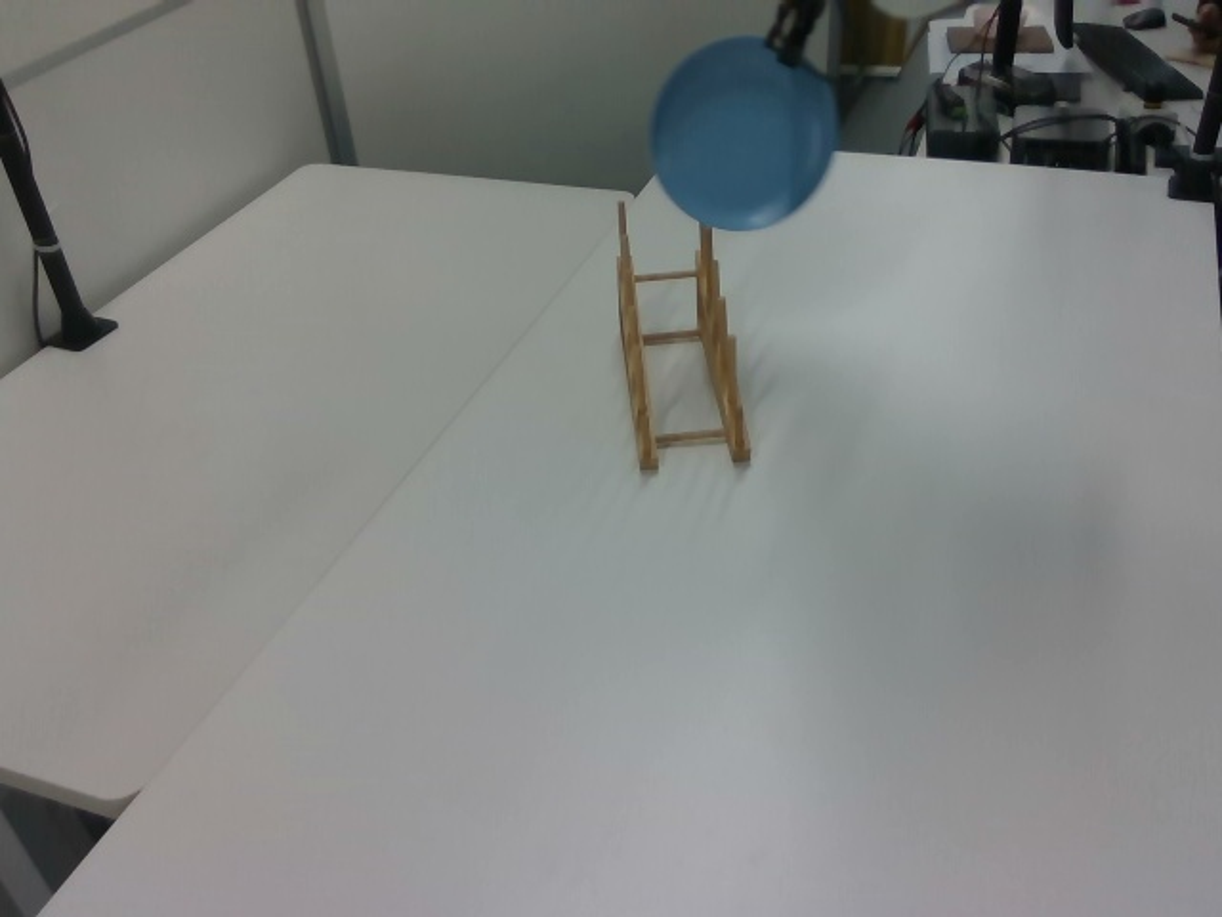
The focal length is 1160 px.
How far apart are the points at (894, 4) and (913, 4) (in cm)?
1.5
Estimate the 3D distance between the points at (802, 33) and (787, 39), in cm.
3.4
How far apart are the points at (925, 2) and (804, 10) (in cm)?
21.5
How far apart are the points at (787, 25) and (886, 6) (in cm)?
20.6
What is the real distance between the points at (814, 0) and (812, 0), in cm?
0.2
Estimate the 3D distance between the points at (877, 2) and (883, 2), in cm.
0.6
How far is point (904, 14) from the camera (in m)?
0.929
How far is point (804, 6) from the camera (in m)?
1.097
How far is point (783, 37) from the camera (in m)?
1.122
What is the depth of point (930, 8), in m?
0.917
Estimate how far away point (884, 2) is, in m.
0.924
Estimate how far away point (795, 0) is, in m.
1.094
